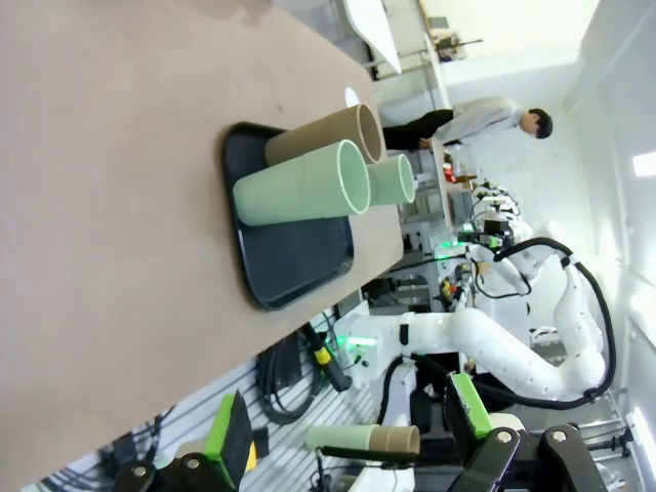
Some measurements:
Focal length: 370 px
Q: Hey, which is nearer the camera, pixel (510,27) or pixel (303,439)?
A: Pixel (303,439)
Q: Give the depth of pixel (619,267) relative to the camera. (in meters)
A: 3.167 meters
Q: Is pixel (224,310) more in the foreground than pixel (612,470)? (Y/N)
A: Y
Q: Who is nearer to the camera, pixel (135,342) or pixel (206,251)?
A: Pixel (135,342)
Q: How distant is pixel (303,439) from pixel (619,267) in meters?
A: 4.010 meters
